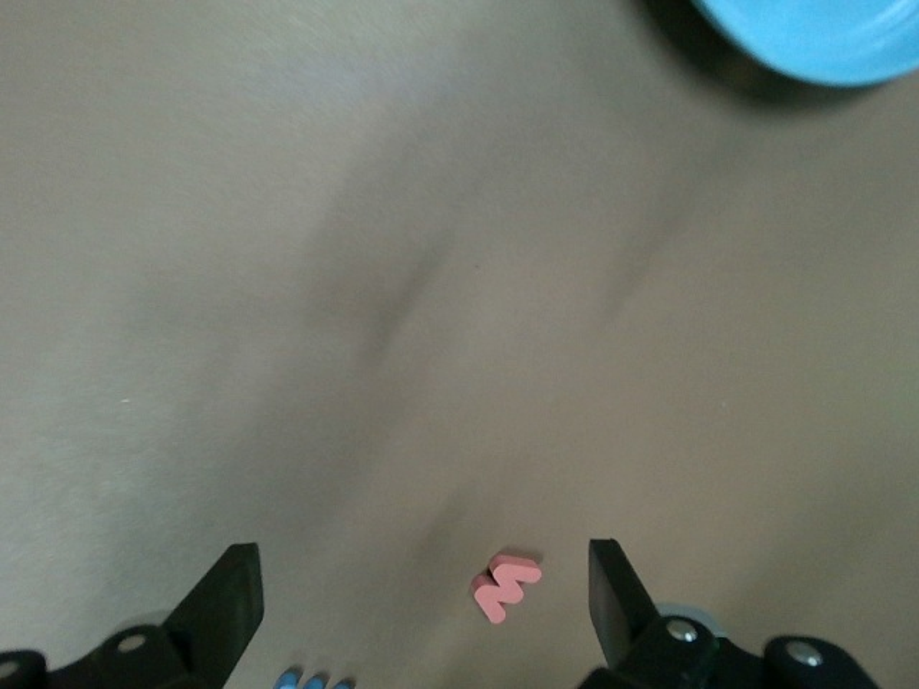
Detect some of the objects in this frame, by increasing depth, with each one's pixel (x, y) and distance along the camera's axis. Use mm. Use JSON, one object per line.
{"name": "blue bowl", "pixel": [819, 42], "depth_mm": 228}
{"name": "pink letter", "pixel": [498, 589], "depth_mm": 268}

